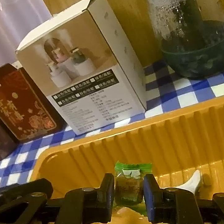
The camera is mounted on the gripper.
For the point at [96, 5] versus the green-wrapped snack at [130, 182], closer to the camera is the green-wrapped snack at [130, 182].
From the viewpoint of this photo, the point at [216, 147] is 9 inches away.
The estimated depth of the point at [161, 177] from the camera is 10 inches.
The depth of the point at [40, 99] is 16 inches.
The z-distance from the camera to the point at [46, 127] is 17 inches.
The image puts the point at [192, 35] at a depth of 12 inches.
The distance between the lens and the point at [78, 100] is 14 inches.
